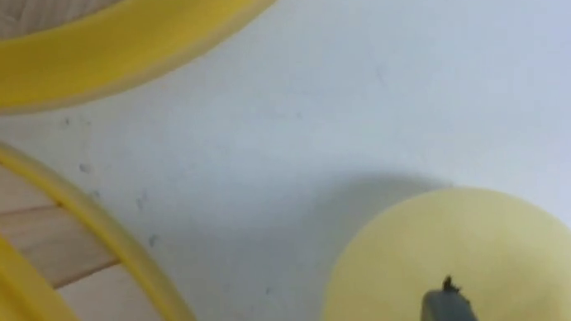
the point at column 549, row 16 depth from viewpoint: 16.1 centimetres
the point at column 559, row 318 distance from lens: 13.5 centimetres
measured depth of the point at column 502, row 102: 16.2 centimetres
measured depth of the point at column 156, row 290: 16.1 centimetres
range the point at column 156, row 290 to the point at column 318, row 139: 4.9 centimetres
the point at column 135, row 257 camera depth: 16.5 centimetres
the point at column 318, row 139 depth from viewpoint: 16.8 centimetres
